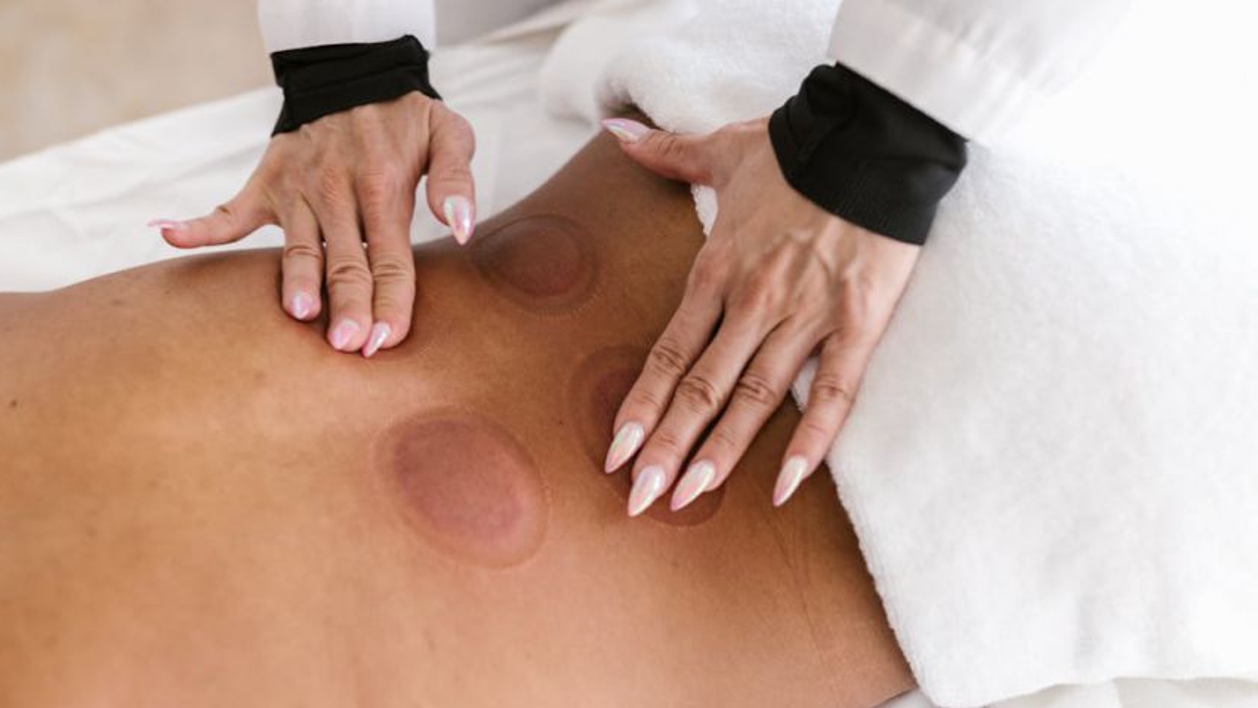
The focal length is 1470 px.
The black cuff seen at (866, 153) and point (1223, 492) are 0.178 metres apart.
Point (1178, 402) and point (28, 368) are 0.410 metres apart.
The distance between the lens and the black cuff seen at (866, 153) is 0.566 metres.
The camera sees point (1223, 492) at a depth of 0.517 metres.
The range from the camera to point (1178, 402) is 0.519 metres.
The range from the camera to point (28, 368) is 0.527 metres.
